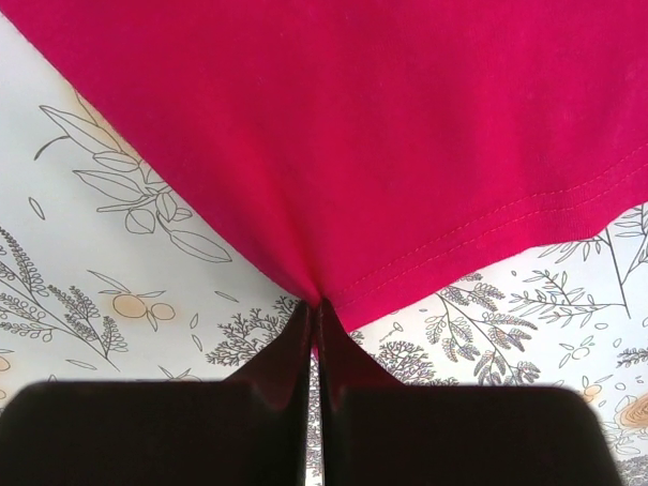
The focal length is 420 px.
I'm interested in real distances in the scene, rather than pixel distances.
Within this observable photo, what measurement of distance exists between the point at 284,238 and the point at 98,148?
0.056 m

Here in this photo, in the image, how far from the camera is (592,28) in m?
0.103

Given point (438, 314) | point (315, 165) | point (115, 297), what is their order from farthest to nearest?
point (438, 314) > point (115, 297) > point (315, 165)

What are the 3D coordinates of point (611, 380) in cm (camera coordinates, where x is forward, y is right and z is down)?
(20.4, 14.0, 6.7)

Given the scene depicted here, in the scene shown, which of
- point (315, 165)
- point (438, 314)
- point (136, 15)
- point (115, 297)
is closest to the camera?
point (136, 15)

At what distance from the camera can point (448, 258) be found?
5.53 inches

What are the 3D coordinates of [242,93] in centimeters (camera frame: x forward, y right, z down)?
(10.4, -2.0, -3.7)

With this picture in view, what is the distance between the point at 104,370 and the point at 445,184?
0.467ft

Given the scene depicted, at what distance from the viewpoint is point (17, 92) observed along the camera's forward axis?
0.098 m

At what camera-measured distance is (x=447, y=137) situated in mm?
116

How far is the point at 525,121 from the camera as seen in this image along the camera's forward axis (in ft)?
0.381

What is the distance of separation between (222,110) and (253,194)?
24 millimetres

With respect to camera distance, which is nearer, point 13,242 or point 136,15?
point 136,15

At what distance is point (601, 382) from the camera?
203 millimetres

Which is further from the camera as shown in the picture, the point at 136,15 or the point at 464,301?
the point at 464,301

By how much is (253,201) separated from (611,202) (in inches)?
4.38

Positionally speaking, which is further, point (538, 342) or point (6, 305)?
point (538, 342)

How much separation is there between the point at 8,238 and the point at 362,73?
4.36 inches

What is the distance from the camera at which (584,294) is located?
0.163 metres

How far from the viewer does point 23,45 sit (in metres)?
0.092

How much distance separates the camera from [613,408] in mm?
220

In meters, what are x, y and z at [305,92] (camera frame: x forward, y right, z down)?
(0.105, -0.005, -0.037)
